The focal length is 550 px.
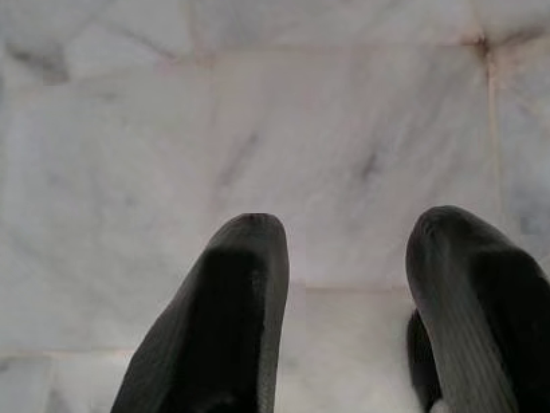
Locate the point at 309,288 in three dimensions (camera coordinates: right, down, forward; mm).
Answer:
(43, 102, 672)

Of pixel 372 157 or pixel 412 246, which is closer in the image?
pixel 412 246

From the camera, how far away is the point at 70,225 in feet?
2.566

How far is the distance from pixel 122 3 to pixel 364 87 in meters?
0.391

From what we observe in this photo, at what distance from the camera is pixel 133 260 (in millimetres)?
744

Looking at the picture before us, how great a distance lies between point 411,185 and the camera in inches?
25.93

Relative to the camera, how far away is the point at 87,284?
2.491ft

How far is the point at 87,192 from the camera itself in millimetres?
782

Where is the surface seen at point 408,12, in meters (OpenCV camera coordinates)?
(0.174, -0.253, 0.693)

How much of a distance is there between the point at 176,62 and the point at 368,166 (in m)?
0.317

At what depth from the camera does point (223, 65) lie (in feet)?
2.478

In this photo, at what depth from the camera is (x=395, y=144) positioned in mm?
669

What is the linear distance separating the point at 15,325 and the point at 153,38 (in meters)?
0.450

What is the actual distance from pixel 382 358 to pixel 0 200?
58.9 centimetres

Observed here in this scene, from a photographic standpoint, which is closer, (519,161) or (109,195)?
(519,161)

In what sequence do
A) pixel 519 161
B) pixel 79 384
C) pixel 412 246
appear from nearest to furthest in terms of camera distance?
pixel 412 246, pixel 519 161, pixel 79 384

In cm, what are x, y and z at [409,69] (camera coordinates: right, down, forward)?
(17.2, -17.4, 67.9)

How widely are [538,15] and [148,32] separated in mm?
533

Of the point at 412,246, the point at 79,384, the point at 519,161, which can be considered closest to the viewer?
the point at 412,246

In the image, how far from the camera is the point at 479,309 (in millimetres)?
66

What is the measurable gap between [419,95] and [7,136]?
60.0 centimetres

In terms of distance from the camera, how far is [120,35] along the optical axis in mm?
807

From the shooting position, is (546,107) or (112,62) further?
(112,62)
